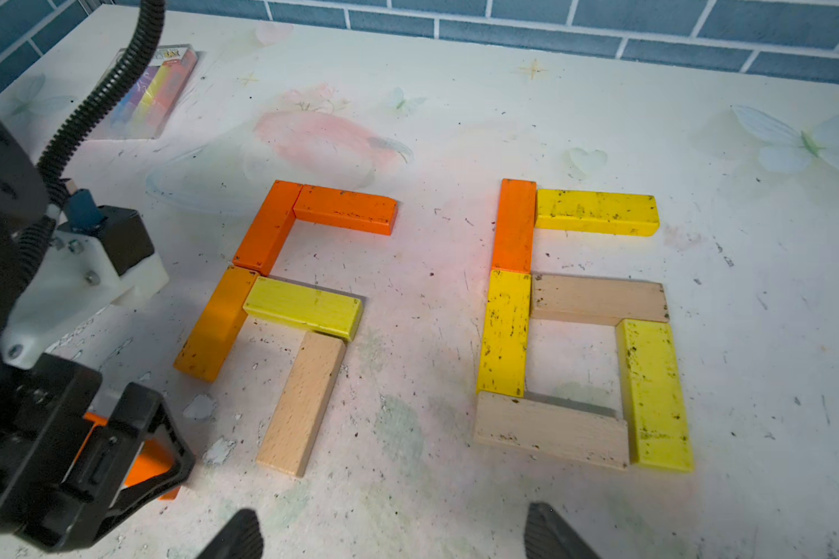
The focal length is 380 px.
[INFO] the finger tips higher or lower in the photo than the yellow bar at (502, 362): Lower.
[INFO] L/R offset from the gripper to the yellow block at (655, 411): Right: 167 millimeters.
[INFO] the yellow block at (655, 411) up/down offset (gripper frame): Down: 71 millimeters.
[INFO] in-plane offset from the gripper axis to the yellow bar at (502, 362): Right: 79 millimeters and down: 58 millimeters.
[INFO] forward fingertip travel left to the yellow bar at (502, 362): 151 millimeters.
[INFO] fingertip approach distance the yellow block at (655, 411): 120 millimeters.
